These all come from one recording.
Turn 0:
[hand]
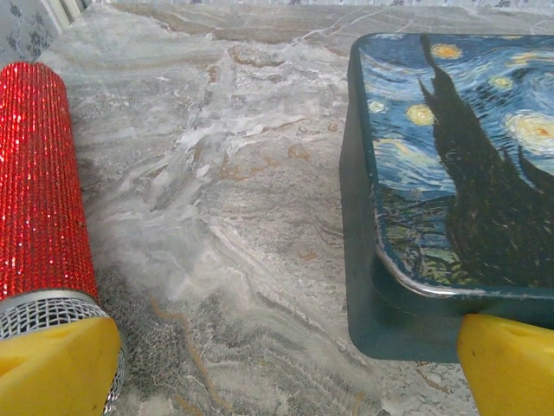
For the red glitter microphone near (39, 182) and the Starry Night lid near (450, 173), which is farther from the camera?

I think the red glitter microphone.

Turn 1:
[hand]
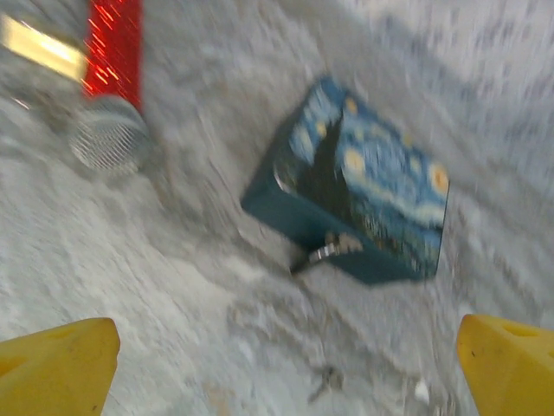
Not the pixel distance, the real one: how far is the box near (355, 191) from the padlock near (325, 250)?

I'd say 5.6 centimeters.

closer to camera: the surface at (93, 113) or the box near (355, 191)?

The surface at (93, 113) is in front.

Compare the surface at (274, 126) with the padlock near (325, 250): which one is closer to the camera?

It looks like the padlock near (325, 250) is nearer.

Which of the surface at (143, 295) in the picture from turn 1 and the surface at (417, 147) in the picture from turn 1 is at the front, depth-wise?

Pretty sure it's the surface at (143, 295) in the picture from turn 1.

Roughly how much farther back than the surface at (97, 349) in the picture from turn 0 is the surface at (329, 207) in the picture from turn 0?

Depth difference is 10.6 centimeters.

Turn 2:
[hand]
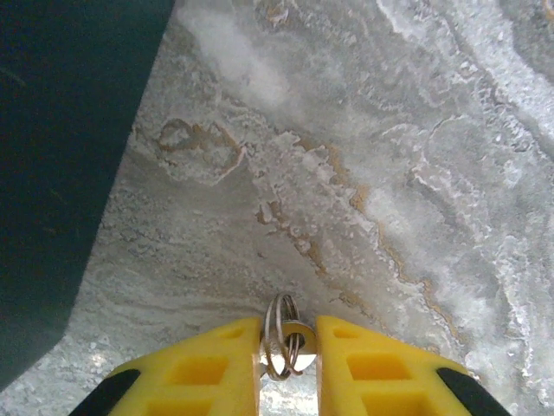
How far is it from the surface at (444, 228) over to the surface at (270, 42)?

Roughly 6.8 centimeters in a straight line.

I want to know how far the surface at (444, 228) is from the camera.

I'd estimate 9.4 centimeters.

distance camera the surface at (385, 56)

Approximately 8.7 centimeters.

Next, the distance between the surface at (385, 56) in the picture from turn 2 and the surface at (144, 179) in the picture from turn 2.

7.0 centimeters

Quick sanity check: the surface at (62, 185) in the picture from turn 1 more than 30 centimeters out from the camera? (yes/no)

no

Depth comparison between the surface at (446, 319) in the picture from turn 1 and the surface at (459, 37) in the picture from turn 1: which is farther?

Farther: the surface at (459, 37) in the picture from turn 1

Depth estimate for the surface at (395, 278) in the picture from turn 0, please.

8.7 centimeters from the camera.

